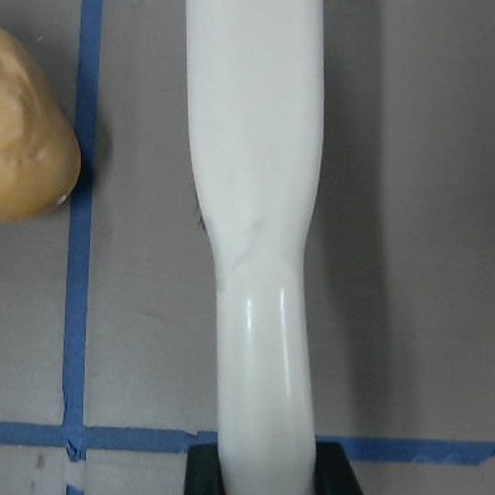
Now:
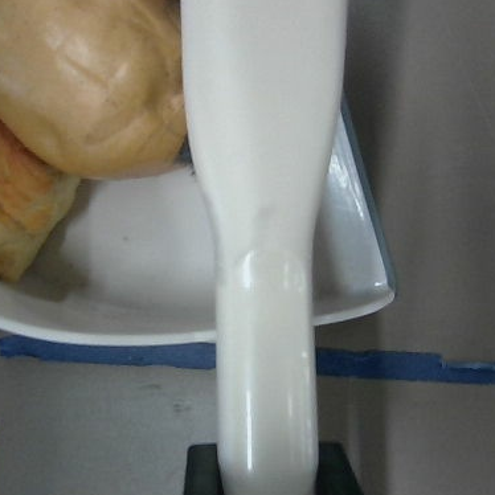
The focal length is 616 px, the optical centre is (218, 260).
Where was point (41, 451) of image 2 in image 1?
out of view
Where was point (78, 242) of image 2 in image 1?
out of view
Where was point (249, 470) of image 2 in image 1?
moved
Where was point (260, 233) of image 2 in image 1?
moved
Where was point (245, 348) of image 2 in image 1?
moved
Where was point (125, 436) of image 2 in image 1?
out of view
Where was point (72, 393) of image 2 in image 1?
out of view
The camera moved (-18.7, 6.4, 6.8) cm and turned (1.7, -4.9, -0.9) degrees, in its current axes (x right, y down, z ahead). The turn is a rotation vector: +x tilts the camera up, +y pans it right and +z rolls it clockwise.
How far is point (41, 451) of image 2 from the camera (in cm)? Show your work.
Same point in image 1: out of view, so can't triangulate
Estimated depth ~ 23.8 cm
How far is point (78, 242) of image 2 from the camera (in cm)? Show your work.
Same point in image 1: out of view, so can't triangulate
Estimated depth ~ 24.4 cm
